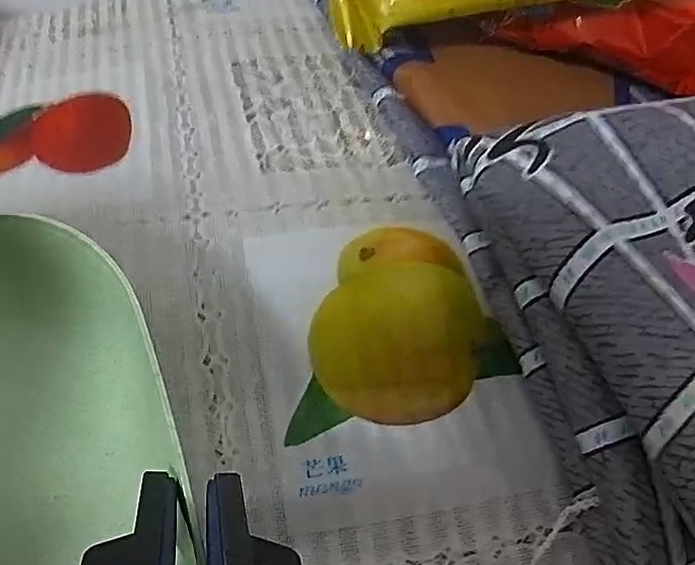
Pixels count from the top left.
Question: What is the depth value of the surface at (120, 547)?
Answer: 8.6 cm

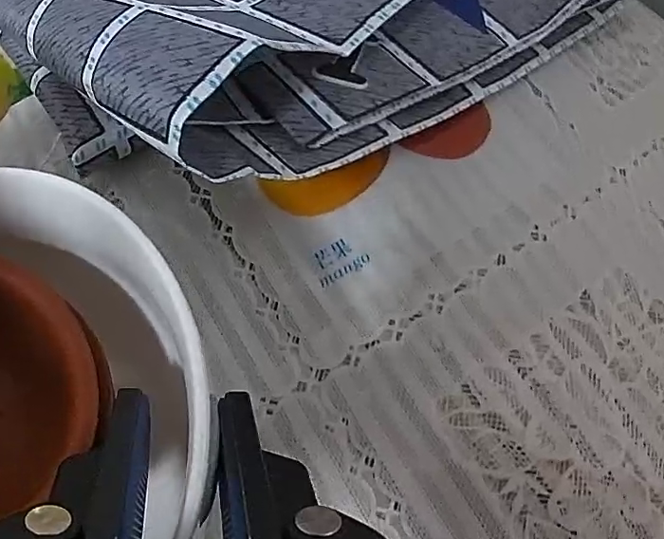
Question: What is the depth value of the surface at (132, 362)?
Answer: 12.9 cm

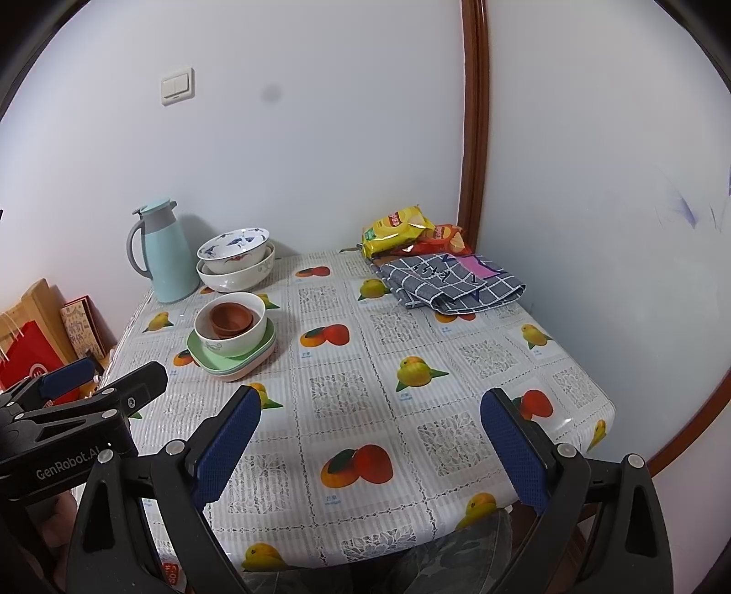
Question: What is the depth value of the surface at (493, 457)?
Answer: 29.3 cm

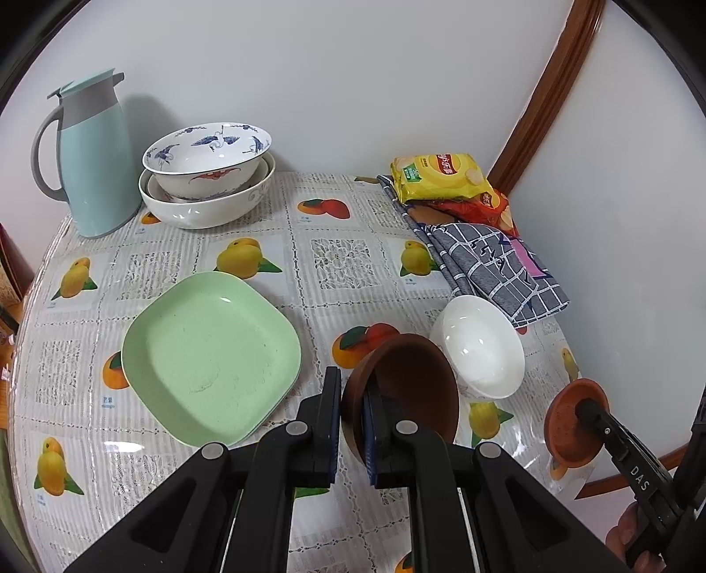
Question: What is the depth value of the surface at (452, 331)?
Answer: 30.6 cm

